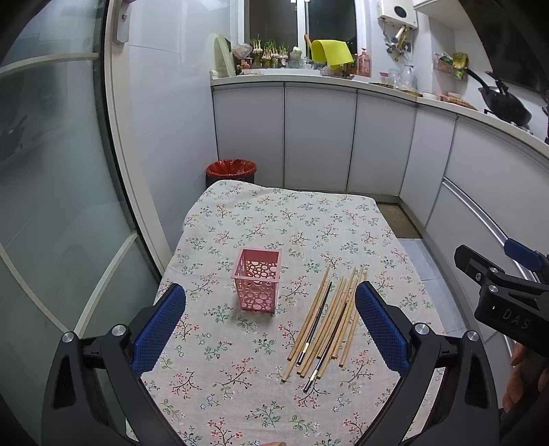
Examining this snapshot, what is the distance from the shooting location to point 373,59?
1.15 meters

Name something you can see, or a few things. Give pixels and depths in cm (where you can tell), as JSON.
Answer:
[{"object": "glass door", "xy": [51, 172]}, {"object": "floral tablecloth", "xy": [292, 223], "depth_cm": 61.4}, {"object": "red-lined waste bin", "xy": [232, 170]}, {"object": "pink perforated square holder", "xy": [258, 279], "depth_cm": 32.9}]

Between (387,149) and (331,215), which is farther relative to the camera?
(387,149)

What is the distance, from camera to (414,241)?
3.311ft

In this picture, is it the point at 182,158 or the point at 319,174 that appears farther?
the point at 319,174

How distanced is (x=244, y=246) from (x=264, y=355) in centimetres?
28.9

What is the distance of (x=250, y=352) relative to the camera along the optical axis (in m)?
0.32

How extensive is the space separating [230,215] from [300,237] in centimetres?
22.7

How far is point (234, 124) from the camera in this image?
1.10 metres

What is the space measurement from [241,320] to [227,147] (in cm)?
106.3

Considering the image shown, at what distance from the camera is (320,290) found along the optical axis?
0.42 metres

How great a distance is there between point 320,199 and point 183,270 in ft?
1.63

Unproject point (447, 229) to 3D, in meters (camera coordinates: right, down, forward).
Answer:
(0.851, 0.010, 0.759)

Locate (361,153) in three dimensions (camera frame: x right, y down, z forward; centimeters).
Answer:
(54.2, -44.2, 113.3)

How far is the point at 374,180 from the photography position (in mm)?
1230

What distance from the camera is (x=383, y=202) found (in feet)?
4.33

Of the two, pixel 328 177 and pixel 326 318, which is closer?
pixel 326 318

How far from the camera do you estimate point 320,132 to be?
1090 millimetres
